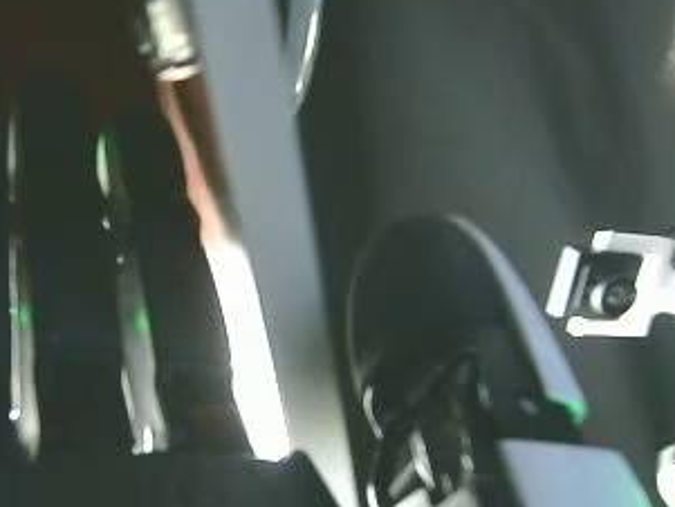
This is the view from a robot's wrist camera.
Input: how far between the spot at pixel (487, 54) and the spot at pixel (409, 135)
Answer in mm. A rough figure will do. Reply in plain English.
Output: The spot at pixel (487, 54) and the spot at pixel (409, 135) sit about 118 mm from each other.
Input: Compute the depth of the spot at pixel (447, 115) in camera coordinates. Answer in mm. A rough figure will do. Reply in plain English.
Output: The spot at pixel (447, 115) sits 850 mm from the camera.
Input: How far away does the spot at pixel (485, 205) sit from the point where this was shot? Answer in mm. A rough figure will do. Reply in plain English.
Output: The camera sees the spot at pixel (485, 205) at a depth of 877 mm.
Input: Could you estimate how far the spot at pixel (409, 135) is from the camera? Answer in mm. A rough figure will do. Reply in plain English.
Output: Measured from the camera, the spot at pixel (409, 135) is 872 mm away.
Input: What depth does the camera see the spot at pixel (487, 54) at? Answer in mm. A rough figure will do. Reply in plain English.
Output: The spot at pixel (487, 54) is at a depth of 815 mm.
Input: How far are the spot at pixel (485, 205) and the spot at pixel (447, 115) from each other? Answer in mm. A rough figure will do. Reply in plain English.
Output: The distance separating the spot at pixel (485, 205) and the spot at pixel (447, 115) is roughly 112 mm.
